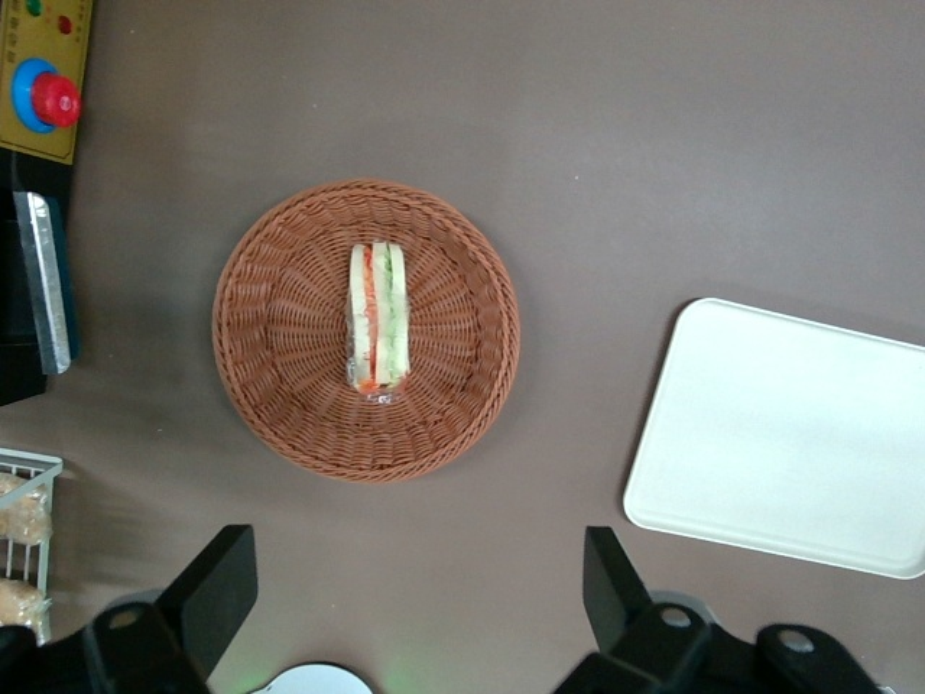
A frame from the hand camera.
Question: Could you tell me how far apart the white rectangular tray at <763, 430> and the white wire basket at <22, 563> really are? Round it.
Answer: Approximately 85 cm.

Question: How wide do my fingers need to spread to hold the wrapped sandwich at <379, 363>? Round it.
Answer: Approximately 6 cm.

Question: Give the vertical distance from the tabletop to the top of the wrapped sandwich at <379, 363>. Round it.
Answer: Approximately 6 cm.

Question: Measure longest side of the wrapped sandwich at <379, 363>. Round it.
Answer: Approximately 17 cm.

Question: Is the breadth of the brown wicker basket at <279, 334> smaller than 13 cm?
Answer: No.

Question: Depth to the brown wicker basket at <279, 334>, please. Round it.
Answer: Approximately 58 cm.

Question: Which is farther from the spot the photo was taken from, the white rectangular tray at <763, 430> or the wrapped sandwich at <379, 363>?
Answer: The white rectangular tray.

